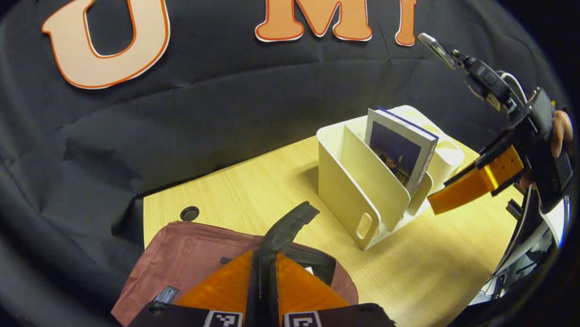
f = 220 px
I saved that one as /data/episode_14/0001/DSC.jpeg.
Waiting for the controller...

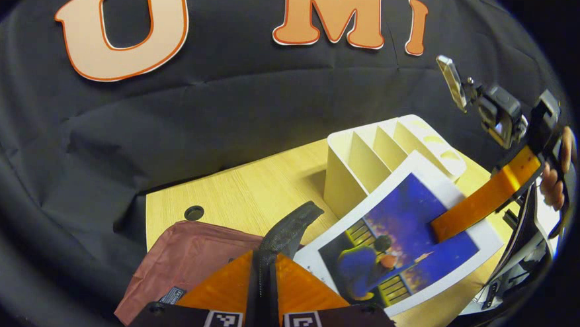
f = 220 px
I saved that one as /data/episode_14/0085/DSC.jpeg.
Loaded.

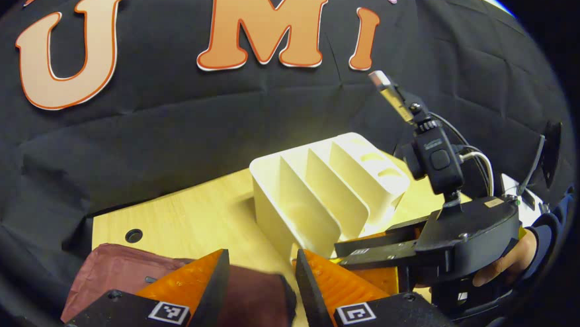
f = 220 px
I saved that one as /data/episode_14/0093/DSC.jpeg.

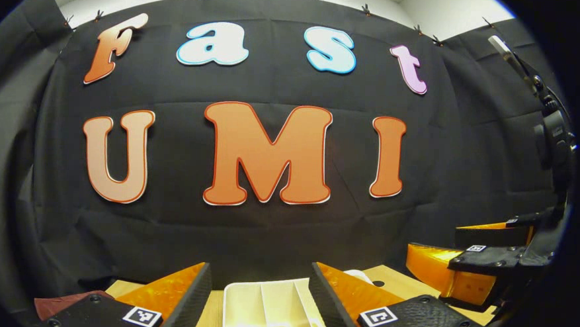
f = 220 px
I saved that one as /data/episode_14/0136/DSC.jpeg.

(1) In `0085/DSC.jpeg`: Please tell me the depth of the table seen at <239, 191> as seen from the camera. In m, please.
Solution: I'd estimate 0.582 m.
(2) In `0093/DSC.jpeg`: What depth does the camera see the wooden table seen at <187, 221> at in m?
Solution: Roughly 0.515 m from the viewpoint.
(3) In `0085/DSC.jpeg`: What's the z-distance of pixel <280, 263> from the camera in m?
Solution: About 0.120 m.
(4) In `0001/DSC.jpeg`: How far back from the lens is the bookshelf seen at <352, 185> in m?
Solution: Estimated at 0.381 m.
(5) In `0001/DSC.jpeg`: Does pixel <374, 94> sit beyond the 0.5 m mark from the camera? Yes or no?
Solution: yes
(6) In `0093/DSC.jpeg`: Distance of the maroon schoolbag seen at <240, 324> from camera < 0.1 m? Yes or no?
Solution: no
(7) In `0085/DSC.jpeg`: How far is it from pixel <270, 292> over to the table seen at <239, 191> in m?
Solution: Roughly 0.513 m.
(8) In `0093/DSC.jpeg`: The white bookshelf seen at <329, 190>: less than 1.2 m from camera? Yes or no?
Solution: yes
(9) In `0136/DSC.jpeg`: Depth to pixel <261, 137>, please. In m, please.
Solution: The depth is 0.565 m.
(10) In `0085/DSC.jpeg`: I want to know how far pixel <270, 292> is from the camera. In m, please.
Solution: Looks like 0.087 m.
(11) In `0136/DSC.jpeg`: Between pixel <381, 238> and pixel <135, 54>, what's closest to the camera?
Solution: It's pixel <135, 54>.
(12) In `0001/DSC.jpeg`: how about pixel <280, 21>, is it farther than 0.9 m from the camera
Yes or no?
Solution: no
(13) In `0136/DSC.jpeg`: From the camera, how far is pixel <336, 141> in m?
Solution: It's 0.643 m away.
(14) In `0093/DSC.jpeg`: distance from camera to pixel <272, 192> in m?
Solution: 0.540 m, roughly.
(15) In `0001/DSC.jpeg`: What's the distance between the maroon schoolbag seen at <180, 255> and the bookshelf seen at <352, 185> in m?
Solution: Looks like 0.341 m.
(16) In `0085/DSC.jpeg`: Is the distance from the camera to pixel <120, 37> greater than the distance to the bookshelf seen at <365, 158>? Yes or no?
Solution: no
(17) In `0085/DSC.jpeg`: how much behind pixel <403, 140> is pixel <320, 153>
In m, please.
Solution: I'd say 0.201 m.
